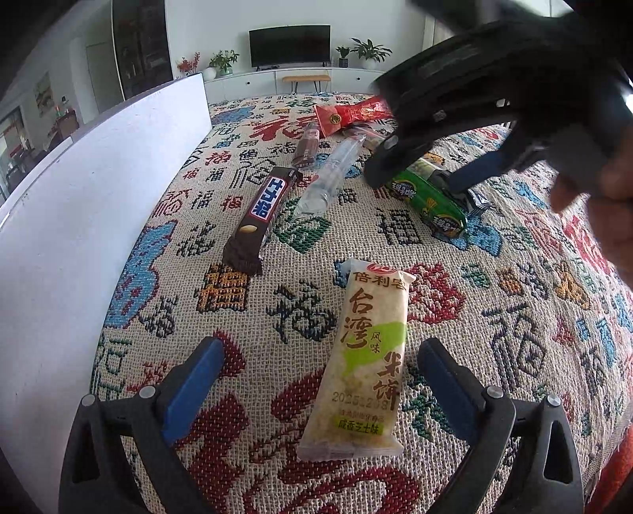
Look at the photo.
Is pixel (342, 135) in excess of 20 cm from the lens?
yes
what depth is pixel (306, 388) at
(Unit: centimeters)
The distance between the lens and pixel (306, 388) is 9.8 cm.
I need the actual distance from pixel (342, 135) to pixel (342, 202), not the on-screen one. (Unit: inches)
A straight line from pixel (342, 135) to pixel (342, 202) would be 5.4 in long.
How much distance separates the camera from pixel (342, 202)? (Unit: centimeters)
Looking through the camera, pixel (342, 202) is about 17.5 cm away.
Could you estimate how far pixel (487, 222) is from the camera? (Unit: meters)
The depth of pixel (487, 222) is 0.168 m.
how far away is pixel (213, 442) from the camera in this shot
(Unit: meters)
From where the picture was taken, pixel (213, 442) is about 0.080 m away.
